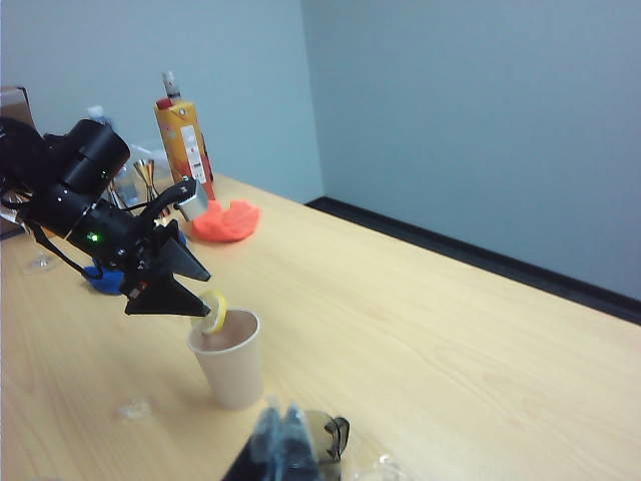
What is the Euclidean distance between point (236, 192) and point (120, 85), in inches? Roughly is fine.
45 inches.

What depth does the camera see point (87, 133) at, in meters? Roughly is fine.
0.45 meters.

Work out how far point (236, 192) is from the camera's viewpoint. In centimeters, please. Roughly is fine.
112 centimeters.

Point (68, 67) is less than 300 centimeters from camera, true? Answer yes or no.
Yes.

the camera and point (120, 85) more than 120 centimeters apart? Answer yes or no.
Yes.

